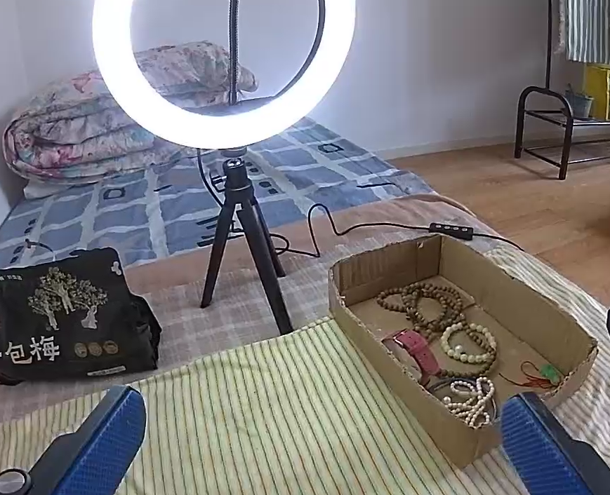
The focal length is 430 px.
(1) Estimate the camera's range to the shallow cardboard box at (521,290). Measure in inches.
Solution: 16.4 inches
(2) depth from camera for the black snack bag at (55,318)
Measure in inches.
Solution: 16.0 inches
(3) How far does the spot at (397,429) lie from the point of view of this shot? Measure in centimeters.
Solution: 34.9 centimeters
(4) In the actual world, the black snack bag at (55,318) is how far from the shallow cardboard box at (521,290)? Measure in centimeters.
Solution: 50.2 centimeters
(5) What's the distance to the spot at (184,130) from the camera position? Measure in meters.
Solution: 0.386 meters
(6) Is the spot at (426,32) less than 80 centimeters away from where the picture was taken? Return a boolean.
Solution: false
